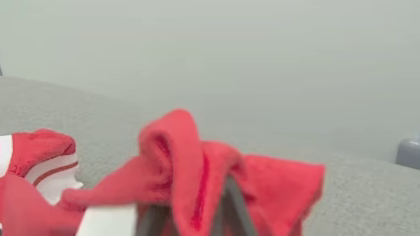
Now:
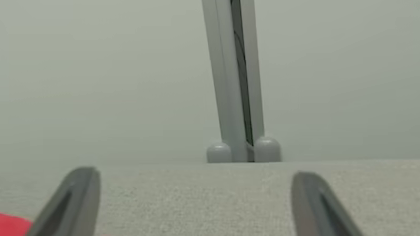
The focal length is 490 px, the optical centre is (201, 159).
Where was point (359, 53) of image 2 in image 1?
out of view
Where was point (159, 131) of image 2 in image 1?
[354, 110]
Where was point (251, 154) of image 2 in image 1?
out of view
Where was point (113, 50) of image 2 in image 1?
[333, 17]
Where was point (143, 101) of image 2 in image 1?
[347, 76]
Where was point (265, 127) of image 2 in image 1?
out of view
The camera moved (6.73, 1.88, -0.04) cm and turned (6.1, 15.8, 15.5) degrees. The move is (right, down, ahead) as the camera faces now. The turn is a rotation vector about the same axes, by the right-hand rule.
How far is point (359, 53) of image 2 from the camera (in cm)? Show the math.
Same point in image 1: out of view, so can't triangulate
Estimated depth ≈ 62.2 cm
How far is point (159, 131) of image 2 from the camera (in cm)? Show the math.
Same point in image 1: (354, 110)
Lens distortion: small
With the camera's turn undone = (354, 110) rotated by (-6.1, -15.8, -15.5) degrees = (204, 144)
Shift in x = 204 - 159 = 45 px
Pixels from centre = 204 - 201 = 3 px
Depth = (focal length · move right - pixels from centre · move ahead) / shift = (490 · 6.73 - 3 · (-0.04)) / 45 = (3297.7 - (-0.12)) / 45 = 3297.82 / 45 = 73.3 cm
